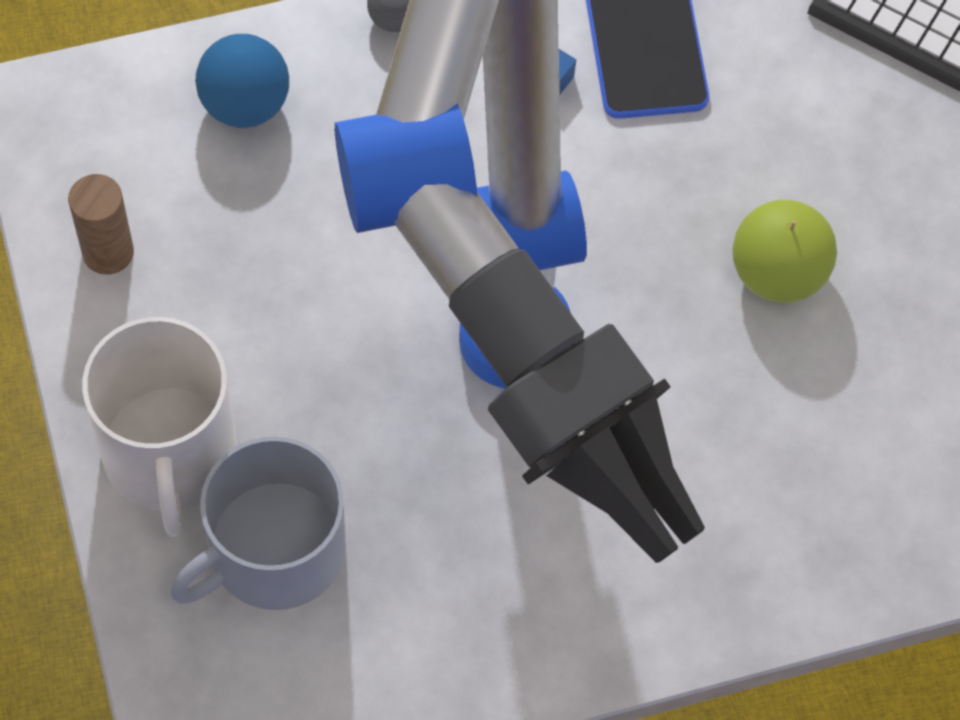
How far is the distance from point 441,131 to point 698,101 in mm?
550

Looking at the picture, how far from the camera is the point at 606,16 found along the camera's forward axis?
1.776m

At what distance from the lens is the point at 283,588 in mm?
1550

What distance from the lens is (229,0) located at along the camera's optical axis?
9.362 feet

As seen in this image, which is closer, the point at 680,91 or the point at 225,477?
the point at 225,477

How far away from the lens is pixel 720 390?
5.458 ft

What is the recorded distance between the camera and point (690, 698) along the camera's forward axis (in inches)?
62.38

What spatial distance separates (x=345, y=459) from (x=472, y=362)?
0.109 m

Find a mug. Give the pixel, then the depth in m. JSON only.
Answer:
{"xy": [159, 404], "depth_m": 1.641}

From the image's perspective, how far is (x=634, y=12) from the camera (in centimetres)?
177.9

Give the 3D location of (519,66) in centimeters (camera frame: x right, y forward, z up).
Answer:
(2.3, 138.7, 16.9)

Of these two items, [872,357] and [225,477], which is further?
[872,357]

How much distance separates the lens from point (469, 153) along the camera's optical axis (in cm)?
123.2

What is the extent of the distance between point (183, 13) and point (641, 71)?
119.9 centimetres

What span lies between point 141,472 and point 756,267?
0.438 m

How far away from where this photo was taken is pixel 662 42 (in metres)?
1.769

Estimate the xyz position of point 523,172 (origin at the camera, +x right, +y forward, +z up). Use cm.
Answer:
(2.6, 145.1, 11.3)
